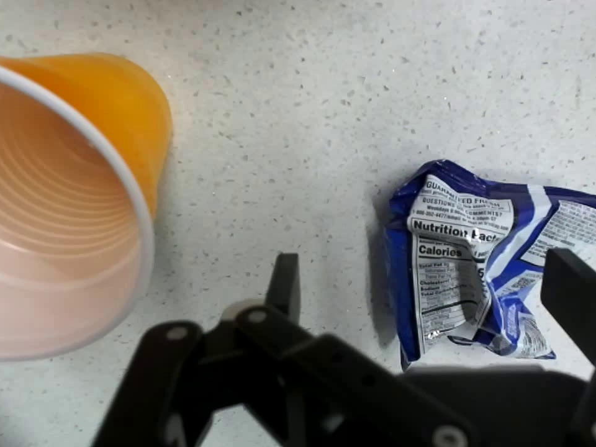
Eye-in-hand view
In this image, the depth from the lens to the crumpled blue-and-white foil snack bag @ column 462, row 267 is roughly 23 centimeters.
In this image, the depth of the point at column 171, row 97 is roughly 23 centimeters.
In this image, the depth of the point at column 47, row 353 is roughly 15 centimeters.
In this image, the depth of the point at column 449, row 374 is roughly 9 centimeters.
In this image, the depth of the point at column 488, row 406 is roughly 8 centimeters.
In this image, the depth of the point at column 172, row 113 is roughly 23 centimeters.
